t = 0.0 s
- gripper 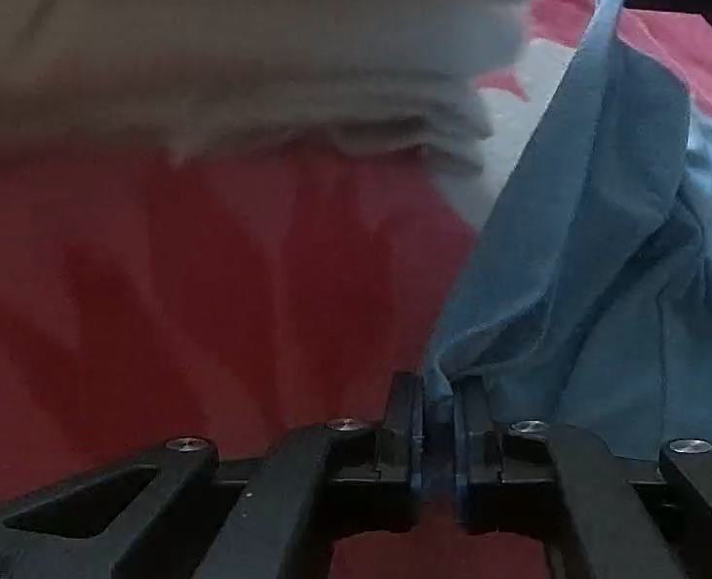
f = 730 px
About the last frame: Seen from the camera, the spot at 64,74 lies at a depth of 18 cm.
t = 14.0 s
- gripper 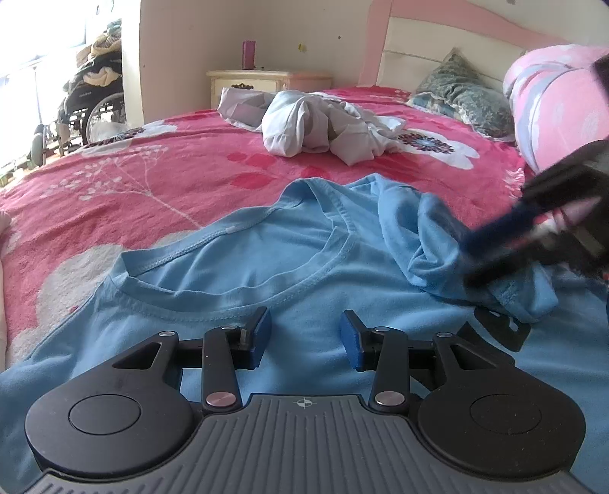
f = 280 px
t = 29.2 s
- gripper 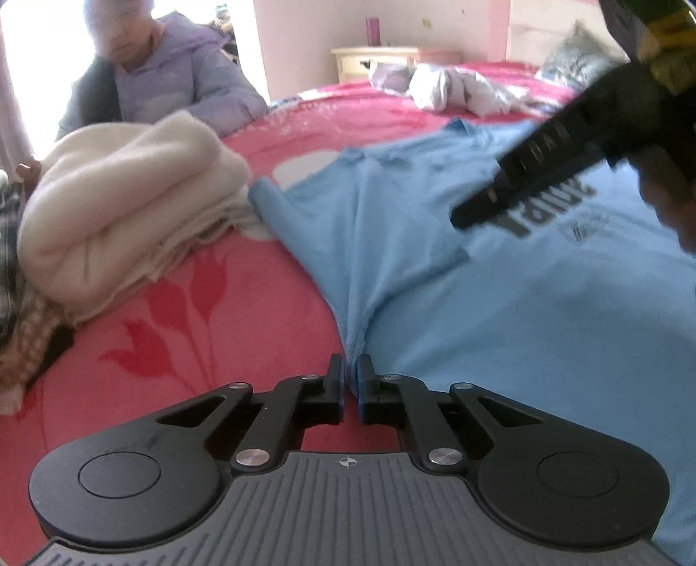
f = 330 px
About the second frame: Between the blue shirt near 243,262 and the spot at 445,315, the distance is 14 cm.
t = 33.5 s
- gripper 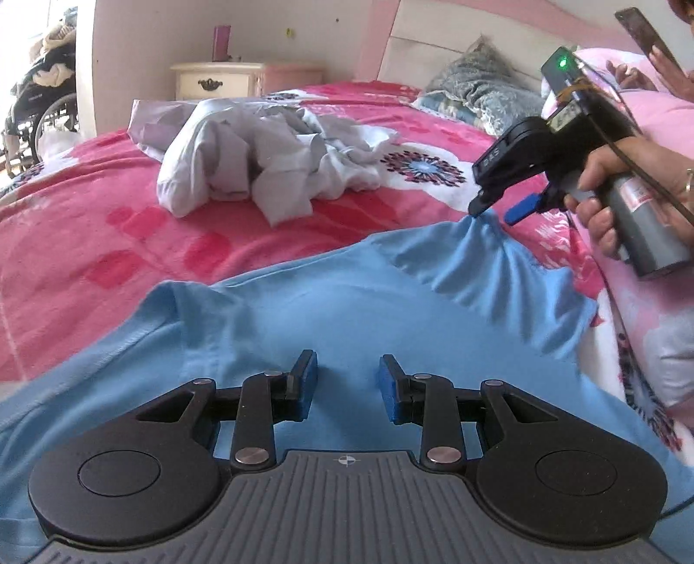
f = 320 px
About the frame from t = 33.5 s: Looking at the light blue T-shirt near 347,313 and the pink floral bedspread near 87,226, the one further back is the pink floral bedspread.
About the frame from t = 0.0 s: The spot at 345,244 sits 22 cm from the camera.
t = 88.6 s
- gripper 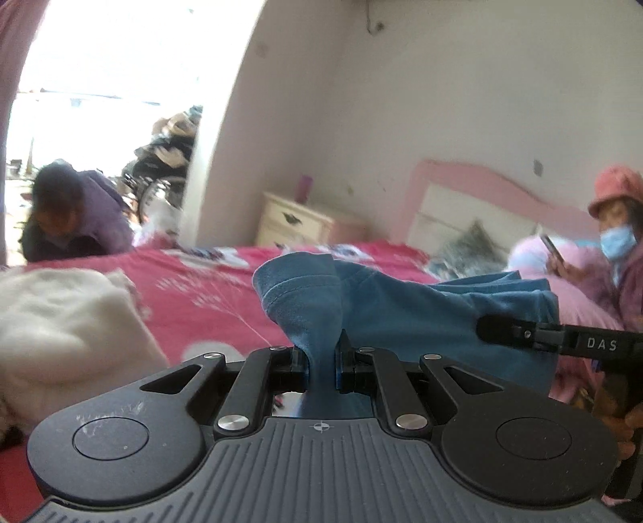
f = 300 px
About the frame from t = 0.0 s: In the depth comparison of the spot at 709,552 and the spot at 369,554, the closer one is the spot at 709,552.
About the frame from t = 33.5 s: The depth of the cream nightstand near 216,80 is 96 cm.
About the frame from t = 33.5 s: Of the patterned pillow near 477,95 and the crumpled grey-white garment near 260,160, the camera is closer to the crumpled grey-white garment.
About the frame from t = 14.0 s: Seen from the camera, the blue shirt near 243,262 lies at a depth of 20 cm.
